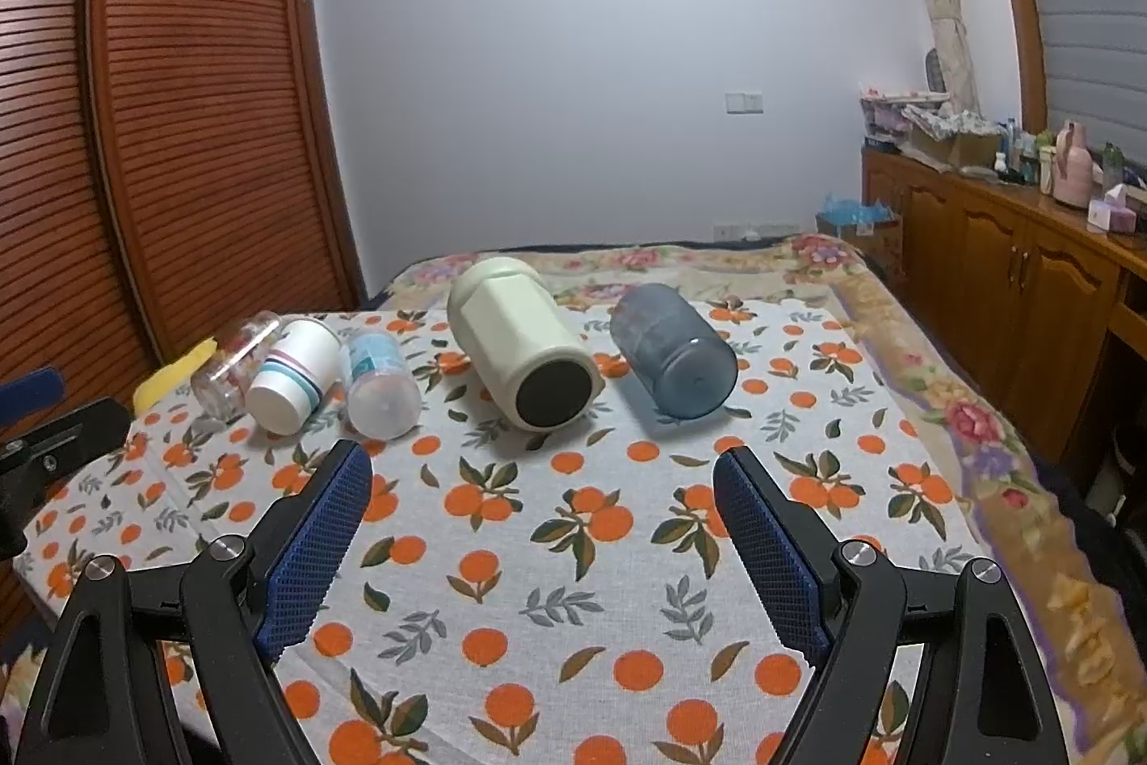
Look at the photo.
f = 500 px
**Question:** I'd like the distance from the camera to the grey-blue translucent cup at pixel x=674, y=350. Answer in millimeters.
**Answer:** 309mm

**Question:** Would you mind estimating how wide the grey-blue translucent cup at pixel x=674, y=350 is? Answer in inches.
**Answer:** 2.4in

